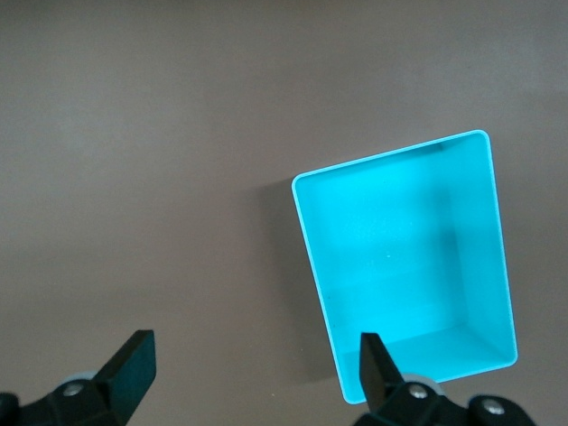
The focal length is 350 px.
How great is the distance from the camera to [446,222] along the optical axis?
0.528m

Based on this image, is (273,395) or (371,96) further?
(273,395)

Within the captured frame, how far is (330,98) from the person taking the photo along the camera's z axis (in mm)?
492

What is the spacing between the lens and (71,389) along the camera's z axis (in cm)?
10.4

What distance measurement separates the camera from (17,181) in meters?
0.498

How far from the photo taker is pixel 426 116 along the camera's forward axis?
1.643 feet

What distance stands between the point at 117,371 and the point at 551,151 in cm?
62.1

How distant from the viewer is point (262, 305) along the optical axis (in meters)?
0.544

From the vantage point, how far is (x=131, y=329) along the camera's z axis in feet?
1.785

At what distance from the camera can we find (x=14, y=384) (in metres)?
0.553

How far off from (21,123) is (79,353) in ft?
1.171

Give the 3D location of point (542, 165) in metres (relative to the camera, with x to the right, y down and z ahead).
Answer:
(0.387, -0.071, 0.518)

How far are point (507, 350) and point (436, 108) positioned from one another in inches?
13.70

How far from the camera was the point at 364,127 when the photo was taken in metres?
0.501

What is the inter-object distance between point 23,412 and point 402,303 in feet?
1.724

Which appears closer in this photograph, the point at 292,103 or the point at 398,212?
the point at 292,103

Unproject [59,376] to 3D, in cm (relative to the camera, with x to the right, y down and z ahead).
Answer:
(-36.1, 26.3, 55.4)

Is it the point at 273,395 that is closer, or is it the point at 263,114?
the point at 263,114

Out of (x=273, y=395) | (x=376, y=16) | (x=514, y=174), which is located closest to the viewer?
(x=376, y=16)

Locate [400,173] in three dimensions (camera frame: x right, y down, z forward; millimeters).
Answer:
(171, -58, 513)

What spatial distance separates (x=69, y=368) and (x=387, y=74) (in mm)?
664

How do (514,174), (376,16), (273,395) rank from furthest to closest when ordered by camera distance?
(273,395)
(514,174)
(376,16)

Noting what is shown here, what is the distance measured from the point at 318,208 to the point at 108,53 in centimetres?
36.1
